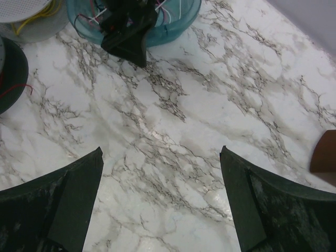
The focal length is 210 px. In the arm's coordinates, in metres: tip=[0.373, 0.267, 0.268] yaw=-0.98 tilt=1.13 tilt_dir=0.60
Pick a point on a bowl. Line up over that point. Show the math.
Bowl: pixel (178, 21)
Where the gripper would land: (168, 170)
Error right in the image ≈ 0.023 m
Error up in the image ≈ 0.271 m
Image right, in the arm's axes = (cos(yaw), sin(yaw)) = (cos(-0.98), sin(-0.98)) = (0.557, -0.830)
Image up, in the arm's axes = (-sin(yaw), cos(yaw)) = (0.830, 0.557)
Move = error right * image right + error up * image up = 0.023 * (0.557, -0.830) + 0.271 * (0.830, 0.557) = (0.238, 0.132) m
Target = tip + move = (0.373, 0.267) + (0.238, 0.132) = (0.611, 0.399) m
Distance to move = sqrt(0.238^2 + 0.132^2) = 0.272 m
Lined up before the move (within 0.02 m)? 0.272 >= 0.02, so no
